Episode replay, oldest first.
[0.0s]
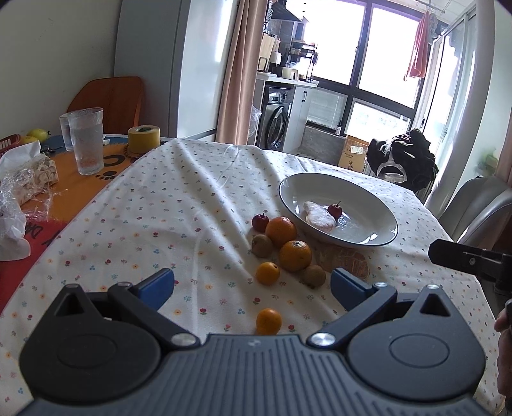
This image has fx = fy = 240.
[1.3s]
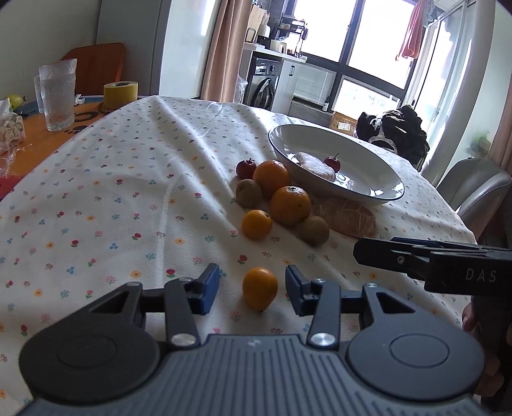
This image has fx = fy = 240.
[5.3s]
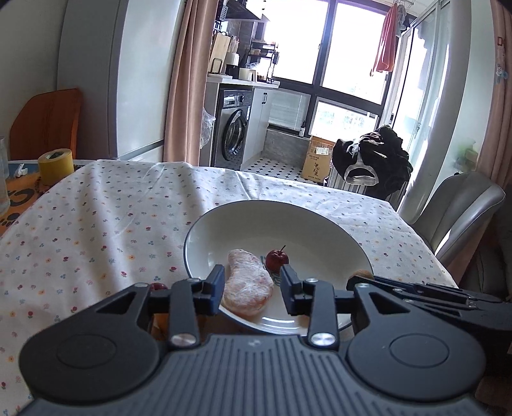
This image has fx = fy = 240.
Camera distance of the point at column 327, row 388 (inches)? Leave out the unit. 1.6
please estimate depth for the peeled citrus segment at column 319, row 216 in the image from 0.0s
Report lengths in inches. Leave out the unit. 13.2
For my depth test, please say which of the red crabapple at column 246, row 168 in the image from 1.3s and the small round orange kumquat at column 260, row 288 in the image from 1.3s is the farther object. red crabapple
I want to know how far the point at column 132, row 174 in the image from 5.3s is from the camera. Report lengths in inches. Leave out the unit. 16.3
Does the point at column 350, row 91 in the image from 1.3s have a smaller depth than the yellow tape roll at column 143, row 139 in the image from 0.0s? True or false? false
